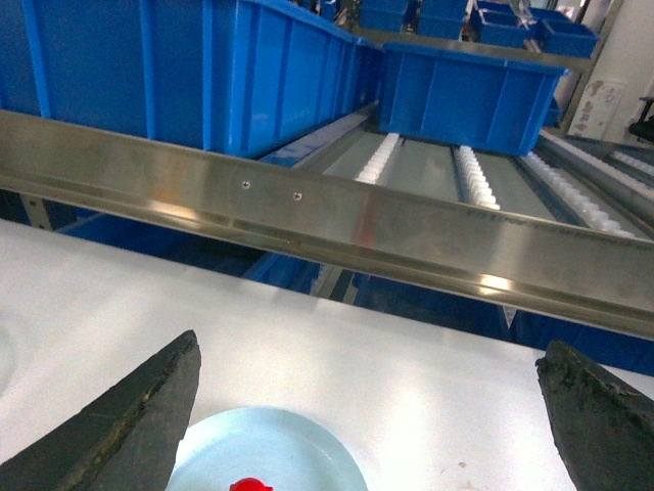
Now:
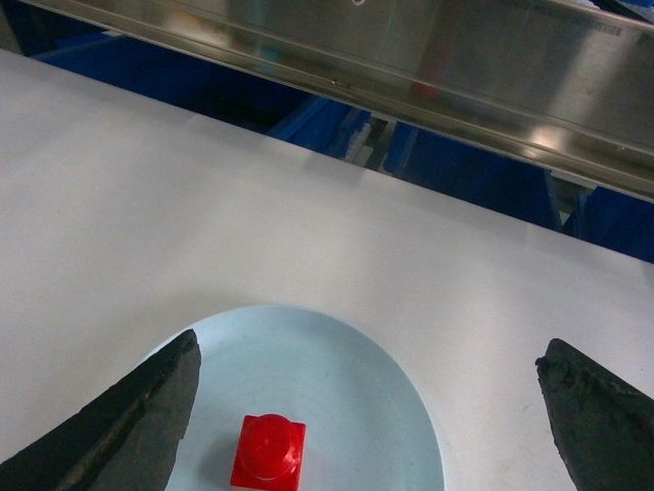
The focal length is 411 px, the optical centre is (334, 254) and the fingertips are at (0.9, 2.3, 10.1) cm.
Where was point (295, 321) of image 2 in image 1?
[266, 418]
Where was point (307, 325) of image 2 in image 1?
[274, 421]
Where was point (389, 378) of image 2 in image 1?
[336, 454]
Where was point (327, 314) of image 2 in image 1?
[289, 410]
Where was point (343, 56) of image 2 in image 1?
[292, 229]
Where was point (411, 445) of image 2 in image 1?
out of view
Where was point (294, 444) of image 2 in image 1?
out of view
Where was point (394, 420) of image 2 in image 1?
[343, 486]
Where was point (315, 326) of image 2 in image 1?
[281, 421]
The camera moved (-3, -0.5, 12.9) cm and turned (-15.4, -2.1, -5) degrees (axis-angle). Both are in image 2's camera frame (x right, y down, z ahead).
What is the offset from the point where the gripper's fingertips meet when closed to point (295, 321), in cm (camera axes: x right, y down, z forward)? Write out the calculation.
Same point in image 1: (266, 418)
Lens distortion: small
With the camera's turn undone = (266, 418) rotated by (15.4, 2.1, 5) degrees = (277, 294)
Disparity in y = 294 - 321 = -27 px
Pixels from centre = 294 - 254 = 40 px
Depth = (focal length * move down - pixels from centre * move ahead) / disparity = (411 * (-0.5) - 40 * 12.9) / (-27) = (-205.5 - 516) / (-27) = -721.5 / (-27) = 26.7 cm
Right of the camera = (x - centre x) * depth / focal length = (295 - 334) * 26.7 / 411 = -2.5 cm
Down from the camera = (y - centre y) * depth / focal length = (321 - 254) * 26.7 / 411 = 4.4 cm
Offset = (right, down, depth) - fingertips = (-2.5, 4.4, 26.7) - (0.9, 2.3, 10.1) = (-3.4, 2.1, 16.6) cm
Between the fingers? no
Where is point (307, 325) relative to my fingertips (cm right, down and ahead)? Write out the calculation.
Same point in image 1: (274, 421)
Lens distortion: small
With the camera's turn undone = (274, 421) rotated by (15.4, 2.1, 5) degrees = (284, 297)
Disparity in y = 297 - 325 = -28 px
Pixels from centre = 297 - 254 = 43 px
Depth = (focal length * move down - pixels from centre * move ahead) / disparity = (411 * (-0.5) - 43 * 12.9) / (-28) = (-205.5 - 554.7) / (-28) = -760.2 / (-28) = 27.2 cm
Right of the camera = (x - centre x) * depth / focal length = (307 - 334) * 27.2 / 411 = -1.8 cm
Down from the camera = (y - centre y) * depth / focal length = (325 - 254) * 27.2 / 411 = 4.7 cm
Offset = (right, down, depth) - fingertips = (-1.8, 4.7, 27.2) - (0.9, 2.3, 10.1) = (-2.7, 2.4, 17.1) cm
Between the fingers? no
